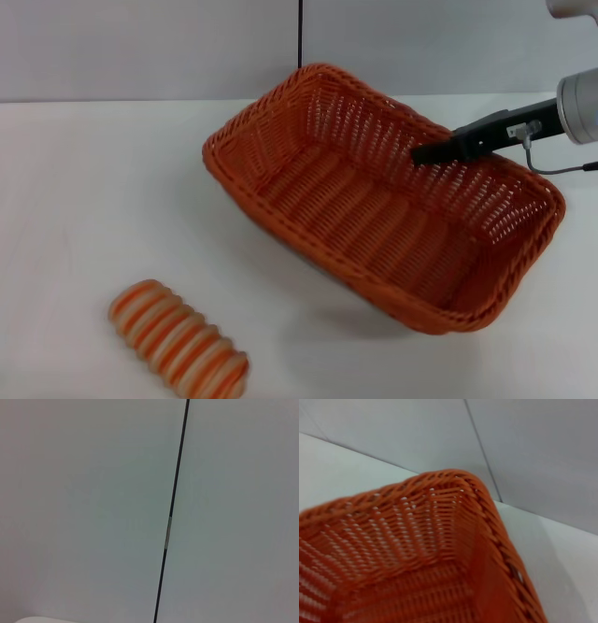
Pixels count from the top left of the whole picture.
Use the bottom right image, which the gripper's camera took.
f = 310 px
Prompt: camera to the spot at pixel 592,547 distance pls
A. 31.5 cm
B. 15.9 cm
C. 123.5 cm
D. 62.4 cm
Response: A.

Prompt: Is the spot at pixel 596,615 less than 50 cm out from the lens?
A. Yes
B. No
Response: A.

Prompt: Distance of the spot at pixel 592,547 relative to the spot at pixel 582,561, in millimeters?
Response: 20 mm.

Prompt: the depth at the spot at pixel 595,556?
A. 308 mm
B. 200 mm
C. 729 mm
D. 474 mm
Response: A.

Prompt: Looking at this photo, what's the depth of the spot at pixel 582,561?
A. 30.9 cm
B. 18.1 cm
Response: A.

